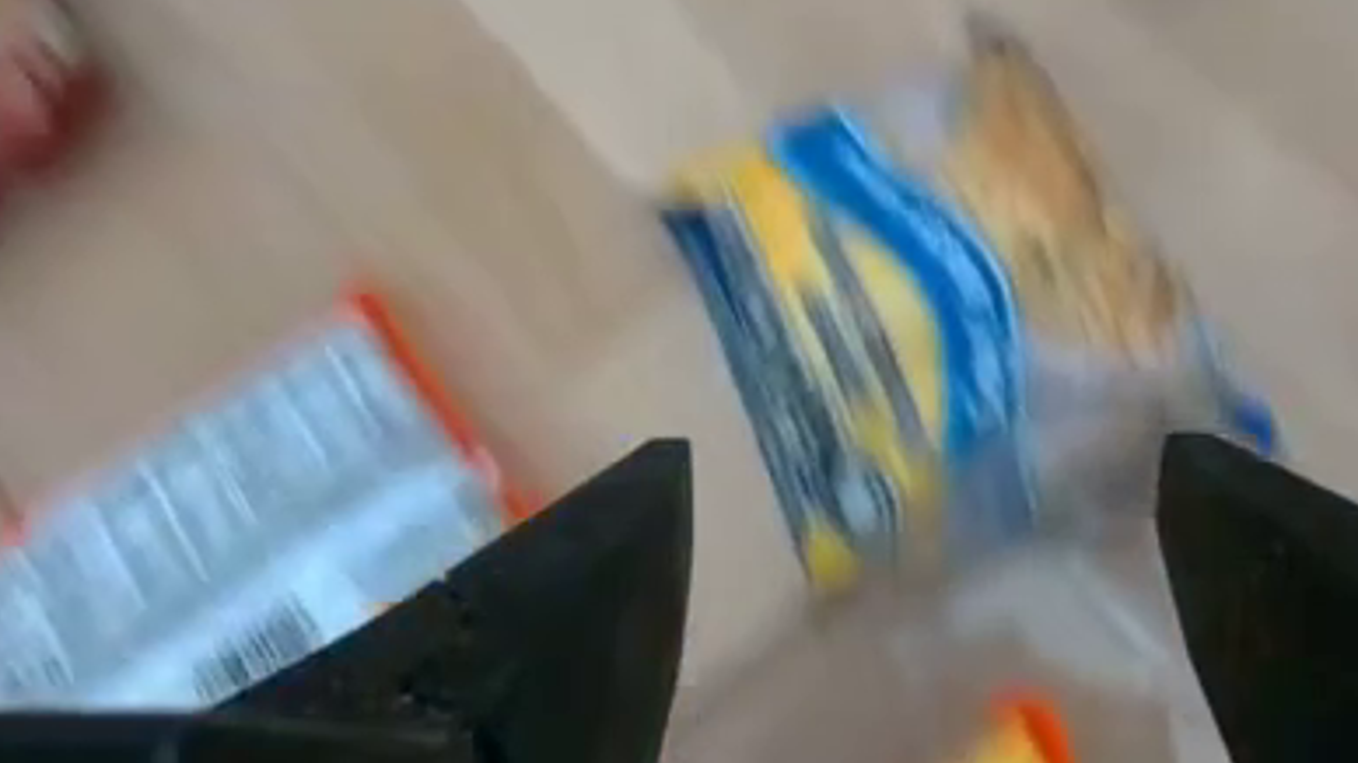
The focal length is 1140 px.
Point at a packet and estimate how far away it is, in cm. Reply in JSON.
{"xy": [967, 344], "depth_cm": 26.2}
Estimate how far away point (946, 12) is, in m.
0.326
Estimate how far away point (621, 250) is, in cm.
31.2
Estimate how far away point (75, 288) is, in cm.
32.6
